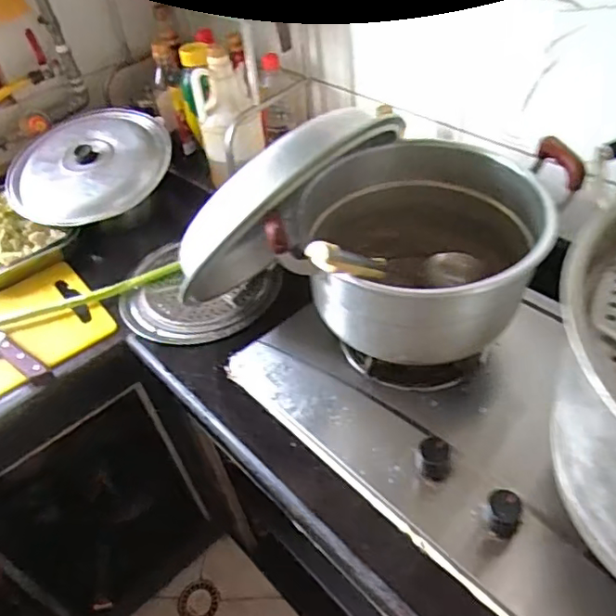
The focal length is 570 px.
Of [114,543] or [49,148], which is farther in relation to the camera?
[114,543]

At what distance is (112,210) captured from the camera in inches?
38.56

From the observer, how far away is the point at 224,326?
0.88 m

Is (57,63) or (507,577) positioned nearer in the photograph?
(507,577)

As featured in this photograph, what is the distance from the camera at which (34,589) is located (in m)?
1.16

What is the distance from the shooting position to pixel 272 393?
0.76 meters

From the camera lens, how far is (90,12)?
40.64 inches

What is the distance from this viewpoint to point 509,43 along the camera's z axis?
729 mm

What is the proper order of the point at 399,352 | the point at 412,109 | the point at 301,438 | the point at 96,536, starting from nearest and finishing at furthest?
the point at 399,352 → the point at 301,438 → the point at 412,109 → the point at 96,536

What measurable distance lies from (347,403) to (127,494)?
877mm

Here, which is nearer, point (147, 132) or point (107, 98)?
point (147, 132)

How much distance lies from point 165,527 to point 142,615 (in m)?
0.19

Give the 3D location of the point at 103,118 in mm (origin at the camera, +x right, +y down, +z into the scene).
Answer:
(-369, -342, 1020)

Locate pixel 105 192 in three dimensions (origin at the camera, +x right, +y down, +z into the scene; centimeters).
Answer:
(-34.5, -19.6, 96.2)

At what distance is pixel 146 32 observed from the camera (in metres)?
1.12

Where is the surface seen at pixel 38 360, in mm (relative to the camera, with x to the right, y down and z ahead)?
(-384, 75, 806)

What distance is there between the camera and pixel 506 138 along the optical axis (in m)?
0.81

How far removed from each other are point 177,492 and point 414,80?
1.09m

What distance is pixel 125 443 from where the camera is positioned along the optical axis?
55.02 inches

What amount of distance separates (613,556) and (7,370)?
2.539 ft

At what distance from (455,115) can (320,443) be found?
52.6 cm

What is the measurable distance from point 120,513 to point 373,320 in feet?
3.37

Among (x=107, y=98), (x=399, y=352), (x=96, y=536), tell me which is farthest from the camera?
(x=96, y=536)
